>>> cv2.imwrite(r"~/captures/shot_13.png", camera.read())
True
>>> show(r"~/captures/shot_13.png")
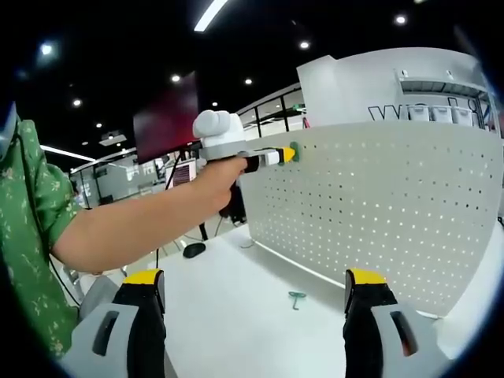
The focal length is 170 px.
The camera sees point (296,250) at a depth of 44 cm.
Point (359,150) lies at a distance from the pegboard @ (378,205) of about 10 cm.
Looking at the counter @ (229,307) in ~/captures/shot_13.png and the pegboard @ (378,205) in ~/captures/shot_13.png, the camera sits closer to the pegboard.
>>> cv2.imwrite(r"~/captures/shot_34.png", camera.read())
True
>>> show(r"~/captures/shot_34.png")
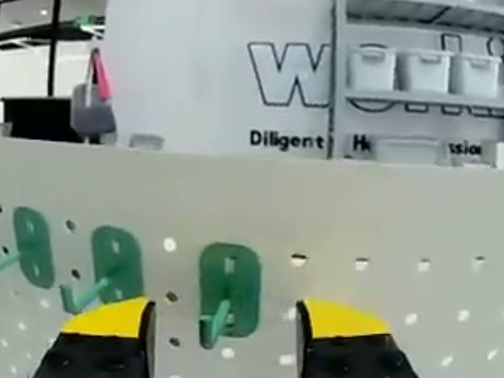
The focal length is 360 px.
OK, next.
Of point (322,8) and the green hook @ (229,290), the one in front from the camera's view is the green hook @ (229,290).
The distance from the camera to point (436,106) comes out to 230 cm.
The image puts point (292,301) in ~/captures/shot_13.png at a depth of 33 cm.
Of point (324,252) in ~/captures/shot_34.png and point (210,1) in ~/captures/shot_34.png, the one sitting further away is point (210,1) in ~/captures/shot_34.png.
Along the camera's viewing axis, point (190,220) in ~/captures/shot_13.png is 21 cm out.
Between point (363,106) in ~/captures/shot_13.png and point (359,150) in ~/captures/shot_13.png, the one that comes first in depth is point (359,150) in ~/captures/shot_13.png.
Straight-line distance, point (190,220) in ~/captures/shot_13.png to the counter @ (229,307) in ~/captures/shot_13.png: 27 cm.
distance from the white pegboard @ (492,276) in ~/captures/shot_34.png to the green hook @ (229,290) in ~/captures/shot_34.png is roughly 11 cm
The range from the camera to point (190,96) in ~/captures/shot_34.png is 244 cm.
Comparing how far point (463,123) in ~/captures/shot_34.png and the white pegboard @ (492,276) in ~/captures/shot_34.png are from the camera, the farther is point (463,123) in ~/captures/shot_34.png.
